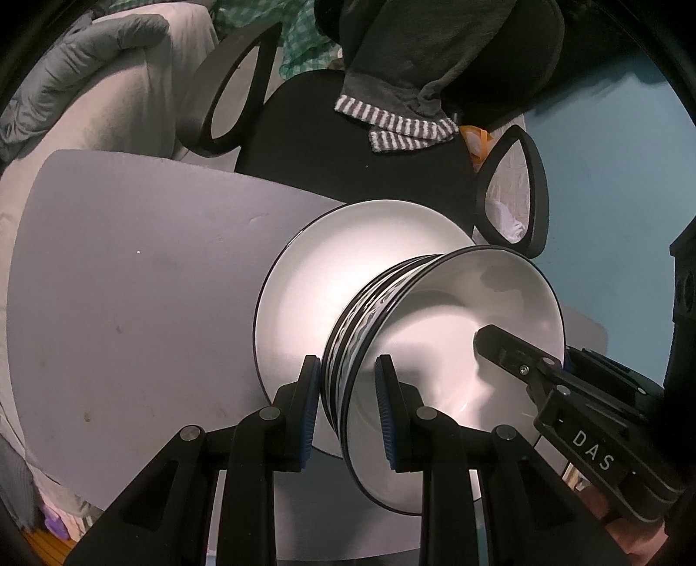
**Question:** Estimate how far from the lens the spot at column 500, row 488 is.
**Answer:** 4.6 cm

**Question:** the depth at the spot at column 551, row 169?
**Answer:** 55.9 cm

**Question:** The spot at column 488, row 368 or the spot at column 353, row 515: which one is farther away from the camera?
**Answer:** The spot at column 353, row 515

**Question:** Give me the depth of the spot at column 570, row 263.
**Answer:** 49.9 cm

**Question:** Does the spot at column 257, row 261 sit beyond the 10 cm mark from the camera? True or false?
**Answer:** True

